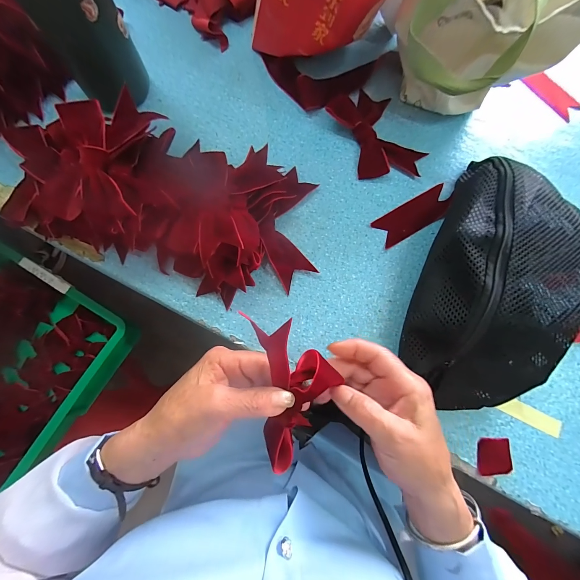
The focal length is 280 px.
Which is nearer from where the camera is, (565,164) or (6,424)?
(565,164)

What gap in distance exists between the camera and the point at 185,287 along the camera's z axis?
31.4cm

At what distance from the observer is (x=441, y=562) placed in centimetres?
22.0

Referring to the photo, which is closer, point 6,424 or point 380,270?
point 380,270

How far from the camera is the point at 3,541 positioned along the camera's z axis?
20.0 cm

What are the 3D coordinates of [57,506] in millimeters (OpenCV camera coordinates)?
(-172, 160, 205)

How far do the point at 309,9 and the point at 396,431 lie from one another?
1.419 feet

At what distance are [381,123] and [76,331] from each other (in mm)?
617

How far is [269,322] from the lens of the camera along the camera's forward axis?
1.007 ft

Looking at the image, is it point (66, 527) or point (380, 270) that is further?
point (380, 270)

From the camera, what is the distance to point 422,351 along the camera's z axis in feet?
0.883

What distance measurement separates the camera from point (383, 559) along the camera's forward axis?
8.75 inches

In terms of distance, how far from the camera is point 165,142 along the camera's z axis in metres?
0.299

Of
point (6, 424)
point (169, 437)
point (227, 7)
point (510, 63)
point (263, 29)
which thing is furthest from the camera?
point (6, 424)

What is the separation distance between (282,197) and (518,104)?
1.224 ft

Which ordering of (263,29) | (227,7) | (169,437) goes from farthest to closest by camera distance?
(227,7)
(263,29)
(169,437)

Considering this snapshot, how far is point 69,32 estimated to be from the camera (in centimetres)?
27.6

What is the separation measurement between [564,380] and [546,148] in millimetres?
299

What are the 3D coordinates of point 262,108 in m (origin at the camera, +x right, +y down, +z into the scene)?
(-0.037, -0.244, 0.374)

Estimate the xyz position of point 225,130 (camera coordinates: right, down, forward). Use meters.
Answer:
(-0.085, -0.210, 0.364)

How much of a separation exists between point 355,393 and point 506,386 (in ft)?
0.519

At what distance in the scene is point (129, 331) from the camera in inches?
19.86

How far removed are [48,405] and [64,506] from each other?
1.262 feet
